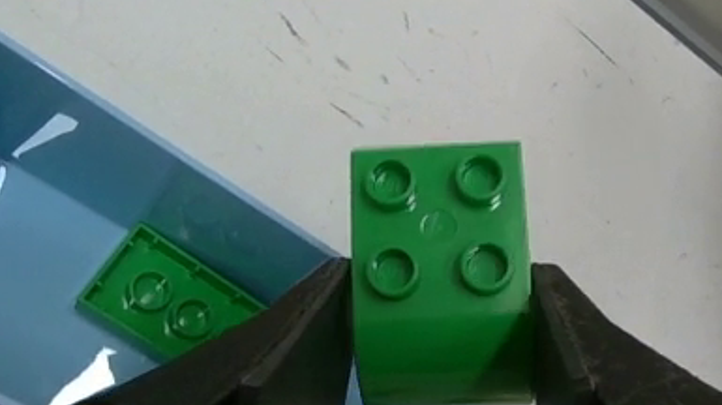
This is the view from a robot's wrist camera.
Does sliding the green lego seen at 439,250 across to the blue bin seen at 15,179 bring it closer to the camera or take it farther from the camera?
Farther.

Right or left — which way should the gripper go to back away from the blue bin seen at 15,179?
Right.

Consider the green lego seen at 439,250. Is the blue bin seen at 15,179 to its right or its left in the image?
Left.

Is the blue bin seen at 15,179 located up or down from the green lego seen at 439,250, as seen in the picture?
Up.

